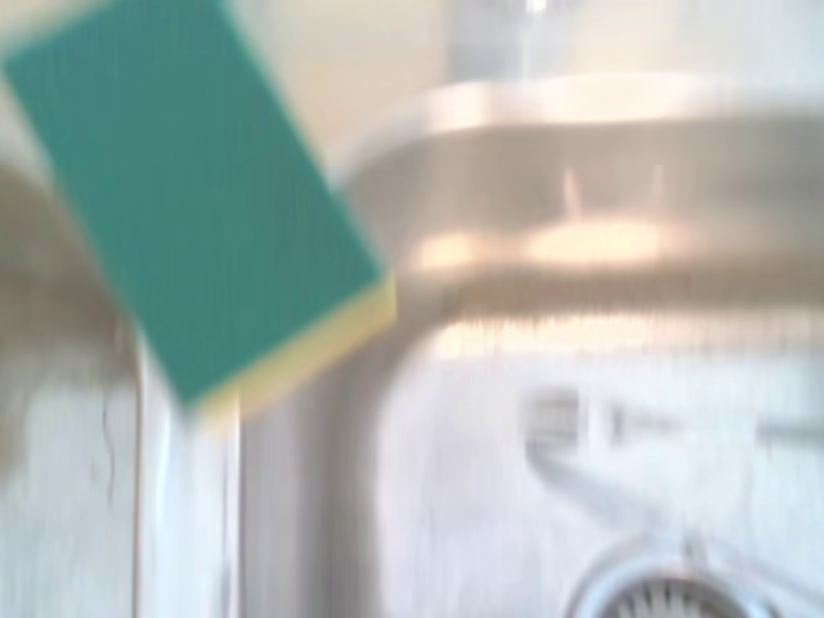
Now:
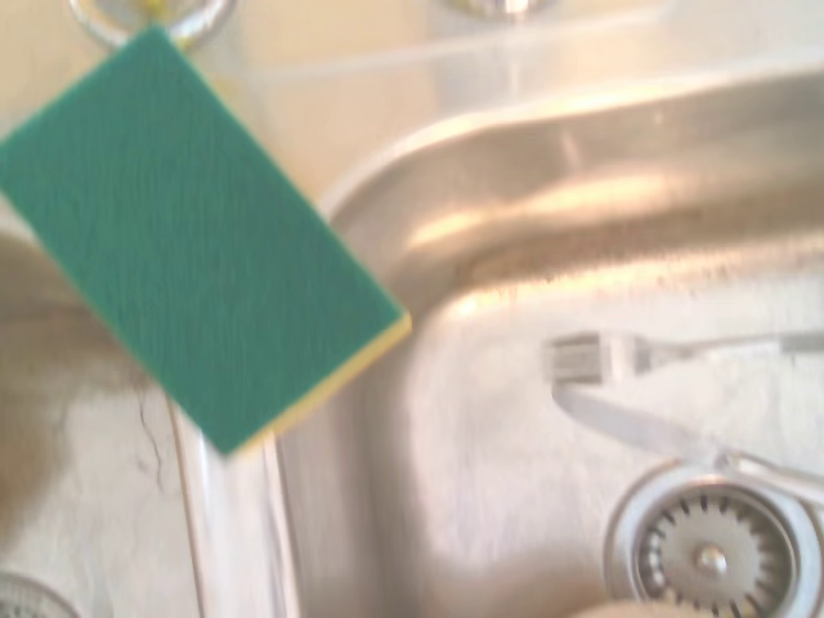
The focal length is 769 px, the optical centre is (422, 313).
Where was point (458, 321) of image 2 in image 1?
[441, 358]
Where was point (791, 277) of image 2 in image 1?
[774, 356]
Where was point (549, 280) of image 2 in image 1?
[535, 326]
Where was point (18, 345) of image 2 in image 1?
out of view
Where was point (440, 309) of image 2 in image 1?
[424, 337]
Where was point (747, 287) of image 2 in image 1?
[730, 361]
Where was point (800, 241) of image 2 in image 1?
[785, 322]
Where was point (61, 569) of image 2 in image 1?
out of view
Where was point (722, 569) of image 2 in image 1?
out of view
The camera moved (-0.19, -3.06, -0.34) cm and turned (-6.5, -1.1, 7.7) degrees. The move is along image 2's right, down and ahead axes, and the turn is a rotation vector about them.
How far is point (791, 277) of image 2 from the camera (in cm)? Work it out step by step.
In image 1: (774, 356)
Lens distortion: small
With the camera's turn undone = (774, 356) rotated by (6.5, 1.1, -7.7) degrees = (790, 220)
Disparity in y = 220 − 277 = -57 px
Pixels from centre = 220 − 313 = -93 px
Depth = (focal length × move down − pixels from centre × move ahead) / disparity = (769 × (-3.06) − (-93) × (-0.34)) / (-57) = (-2353.14 − 31.62) / (-57) = -2384.76 / (-57) = 41.8 cm
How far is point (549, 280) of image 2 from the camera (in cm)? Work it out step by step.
In image 1: (535, 326)
Lens distortion: small
With the camera's turn undone = (535, 326) rotated by (6.5, 1.1, -7.7) degrees = (546, 222)
Disparity in y = 222 − 280 = -58 px
Pixels from centre = 222 − 313 = -91 px
Depth = (focal length × move down − pixels from centre × move ahead) / disparity = (769 × (-3.06) − (-91) × (-0.34)) / (-58) = (-2353.14 − 30.94) / (-58) = -2384.08 / (-58) = 41.1 cm
